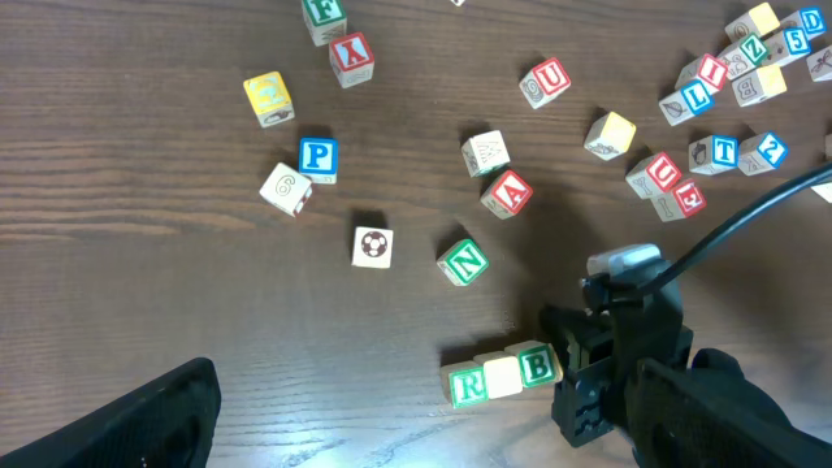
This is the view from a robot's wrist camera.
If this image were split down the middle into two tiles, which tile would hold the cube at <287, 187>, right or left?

Left.

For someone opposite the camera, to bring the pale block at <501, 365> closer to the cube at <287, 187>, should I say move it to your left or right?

Right.

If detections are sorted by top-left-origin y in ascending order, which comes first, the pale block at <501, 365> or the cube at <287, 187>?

The cube.

